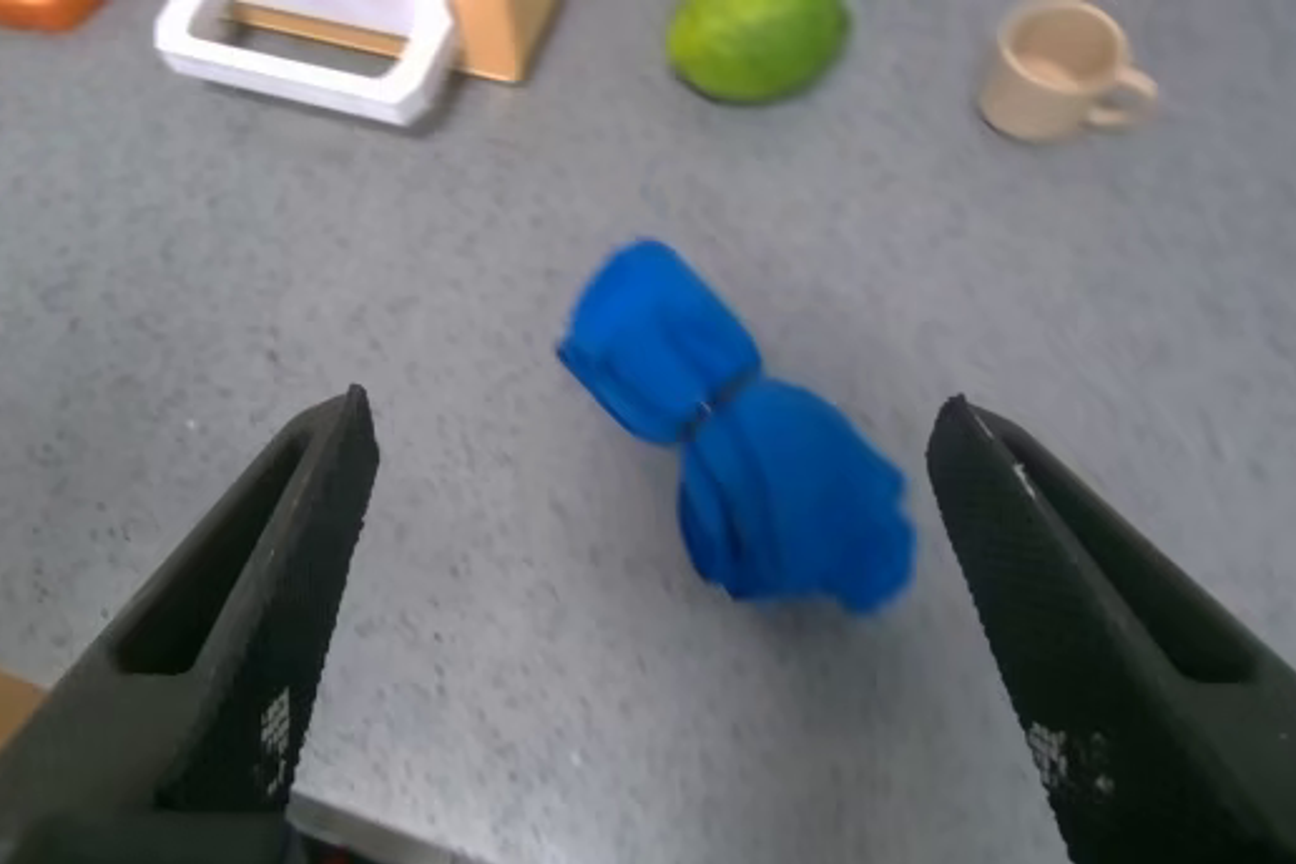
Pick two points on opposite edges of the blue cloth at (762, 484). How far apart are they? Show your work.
Actual size ≈ 16.6 cm
Endpoints: (579, 302), (880, 602)
Apparent size = √((880 - 579)² + (602 - 302)²) = 425 px
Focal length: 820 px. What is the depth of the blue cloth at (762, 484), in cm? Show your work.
Depth = focal length · actual size / apparent size = 820 · 16.6 / 425 = 32.0 cm
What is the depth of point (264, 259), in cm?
40.7
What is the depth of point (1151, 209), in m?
0.382
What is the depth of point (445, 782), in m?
0.321
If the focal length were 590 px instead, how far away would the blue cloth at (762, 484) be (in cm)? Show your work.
Depth = focal length · actual size / apparent size = 590 · 16.6 / 425 = 23.0 cm
